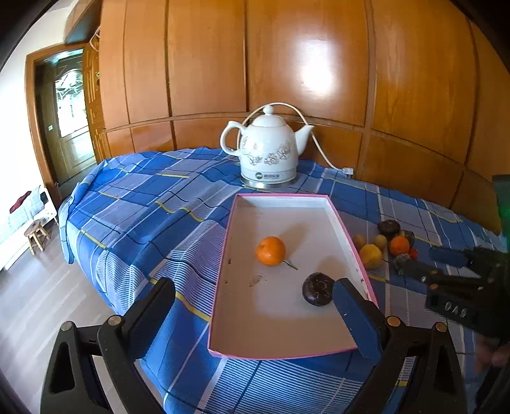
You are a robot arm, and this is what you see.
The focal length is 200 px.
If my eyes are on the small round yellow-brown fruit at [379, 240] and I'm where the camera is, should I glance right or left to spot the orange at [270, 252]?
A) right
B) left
B) left
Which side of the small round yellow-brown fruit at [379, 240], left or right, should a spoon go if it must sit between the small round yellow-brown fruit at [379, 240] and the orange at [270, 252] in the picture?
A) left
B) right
A) left
